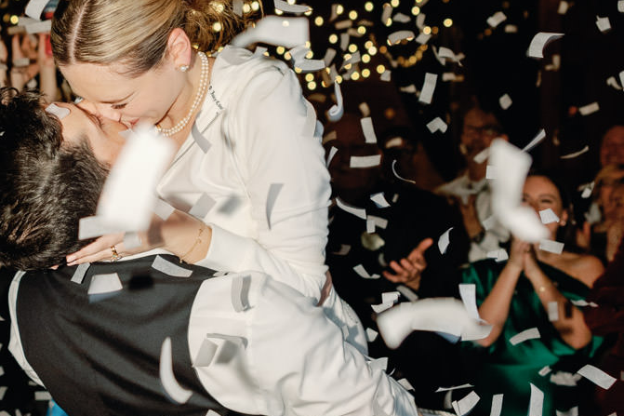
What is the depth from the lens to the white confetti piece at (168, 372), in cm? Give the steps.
Edges: (162, 342), (187, 402)
Actual span across the line of sight ~ 9.9 cm
Span in the image = sqrt((187 - 162)**2 + (402 - 342)**2) = 65 px
Focal length ~ 980 px
Distance = focal length * actual span / span in the image = 980 * 9.9 / 65 = 149.3 cm
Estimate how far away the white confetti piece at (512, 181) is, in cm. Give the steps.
Edges: (501, 138), (526, 242)
Actual span across the line of sight ~ 39.9 cm
Span in the image = sqrt((526 - 501)**2 + (242 - 138)**2) = 107 px
Distance = focal length * actual span / span in the image = 980 * 39.9 / 107 = 365.4 cm
